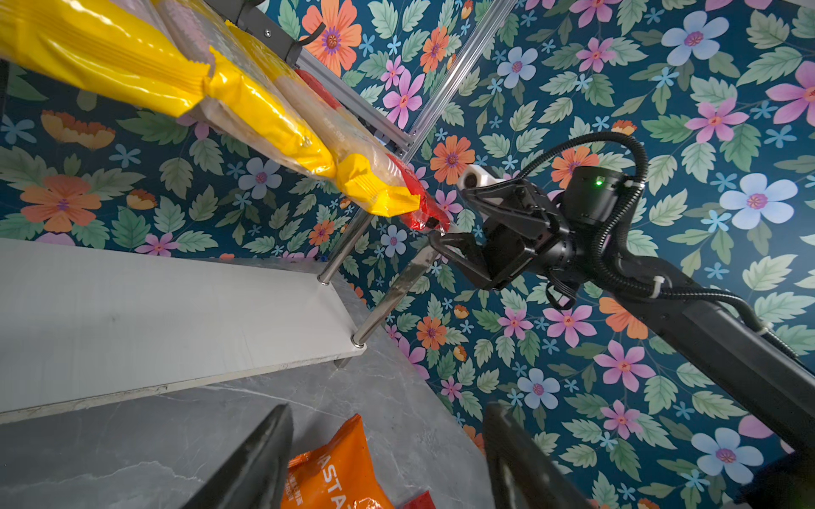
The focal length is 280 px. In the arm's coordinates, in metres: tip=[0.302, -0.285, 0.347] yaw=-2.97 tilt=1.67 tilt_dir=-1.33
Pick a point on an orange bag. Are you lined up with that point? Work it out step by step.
Orange bag: pixel (335, 467)
Going straight down, the gripper lands: below the picture
Gap right in the picture ~ 0.098 m
Gap up in the picture ~ 0.179 m
Picture right, in the arm's axes = (cos(yaw), sin(yaw)) = (cos(-2.97), sin(-2.97)) = (-0.985, -0.171)
Picture up, in the arm's axes = (-sin(yaw), cos(yaw)) = (0.171, -0.985)
Move = gap right * picture right + gap up * picture up = 0.098 * (-0.985, -0.171) + 0.179 * (0.171, -0.985) = (-0.066, -0.193) m
Target = tip + move = (0.302, -0.285) + (-0.066, -0.193) = (0.236, -0.478) m
Distance to move = sqrt((-0.066)**2 + (-0.193)**2) = 0.204 m
Lined up (within 0.02 m)? 0.204 >= 0.02, so no
